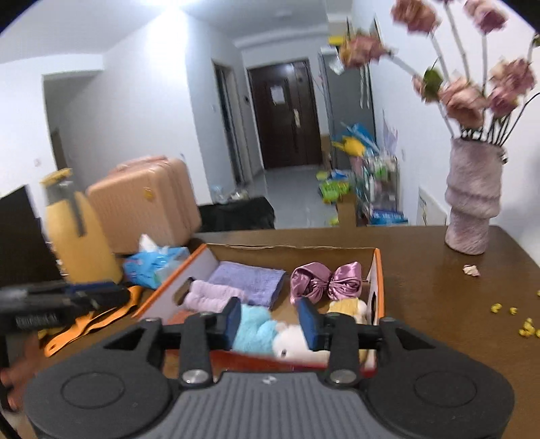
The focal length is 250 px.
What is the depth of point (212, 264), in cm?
48.6
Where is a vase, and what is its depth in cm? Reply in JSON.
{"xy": [473, 191], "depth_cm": 35.0}
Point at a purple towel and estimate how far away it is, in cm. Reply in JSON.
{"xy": [261, 284], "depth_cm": 41.7}
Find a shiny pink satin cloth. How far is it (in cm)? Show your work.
Location: (312, 279)
Endpoints: (290, 283), (361, 280)
Apparent size = sqrt((361 - 290)^2 + (283 - 280)^2) = 71 px
Actual size ≈ 10.7 cm
Distance = focal length * actual size / apparent size = 250 * 10.7 / 71 = 37.7 cm
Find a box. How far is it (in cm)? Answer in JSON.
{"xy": [199, 265], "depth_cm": 45.6}
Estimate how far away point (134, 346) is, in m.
0.07
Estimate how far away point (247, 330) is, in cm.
30.8
